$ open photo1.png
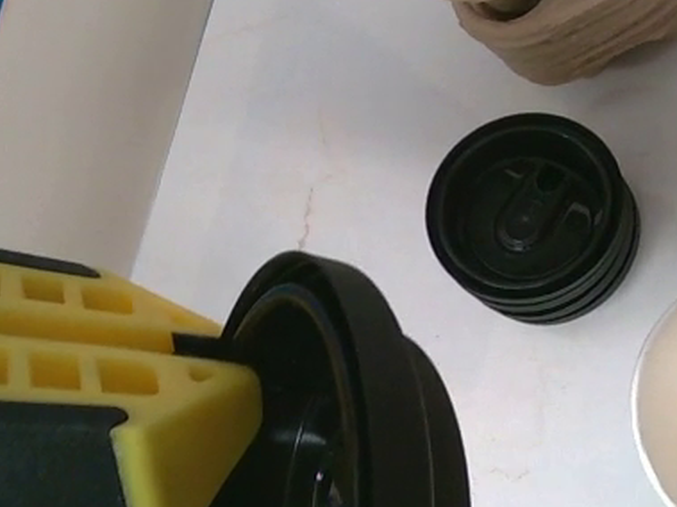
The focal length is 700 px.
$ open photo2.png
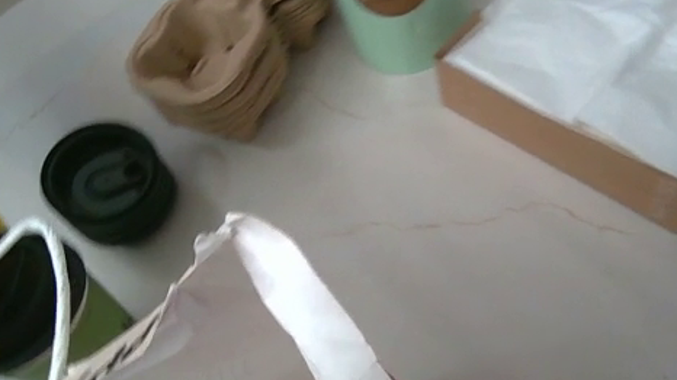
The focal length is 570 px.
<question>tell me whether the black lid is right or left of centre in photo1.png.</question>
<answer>right</answer>
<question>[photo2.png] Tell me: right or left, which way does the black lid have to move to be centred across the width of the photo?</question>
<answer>right</answer>
